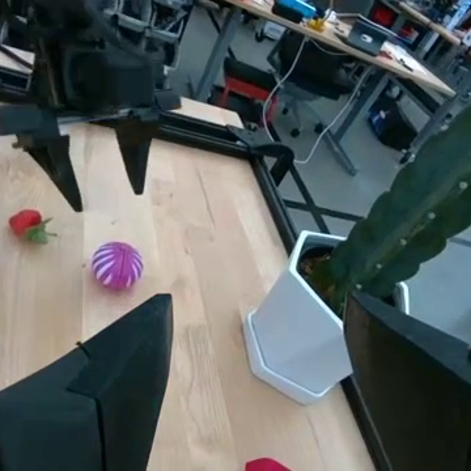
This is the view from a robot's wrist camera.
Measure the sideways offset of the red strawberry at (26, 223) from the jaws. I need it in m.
From here, 0.215 metres left.
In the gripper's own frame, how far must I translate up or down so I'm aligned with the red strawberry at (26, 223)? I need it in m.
The gripper should go 0.089 metres down.
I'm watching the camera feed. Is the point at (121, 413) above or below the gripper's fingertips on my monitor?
In the image, the point at (121, 413) is below the gripper's fingertips.
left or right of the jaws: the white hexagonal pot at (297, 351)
Right, I think.
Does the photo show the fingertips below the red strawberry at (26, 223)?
Yes.
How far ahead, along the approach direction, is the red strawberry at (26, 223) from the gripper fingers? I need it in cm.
Around 33.5 centimetres forward.
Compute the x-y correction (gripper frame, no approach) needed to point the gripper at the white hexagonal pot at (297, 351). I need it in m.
Move 0.068 metres right and 0.191 metres down.
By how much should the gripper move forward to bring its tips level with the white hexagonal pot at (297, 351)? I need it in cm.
Still 25.1 centimetres.
